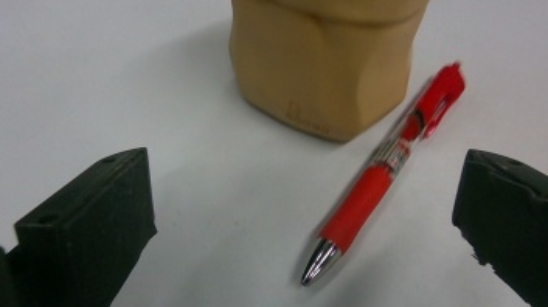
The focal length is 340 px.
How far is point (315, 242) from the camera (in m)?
0.12
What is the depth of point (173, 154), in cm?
14.4
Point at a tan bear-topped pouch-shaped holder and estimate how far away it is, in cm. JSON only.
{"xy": [328, 19], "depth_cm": 10.6}
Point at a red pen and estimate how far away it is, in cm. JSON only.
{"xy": [444, 90], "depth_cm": 16.6}
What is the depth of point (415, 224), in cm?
13.2
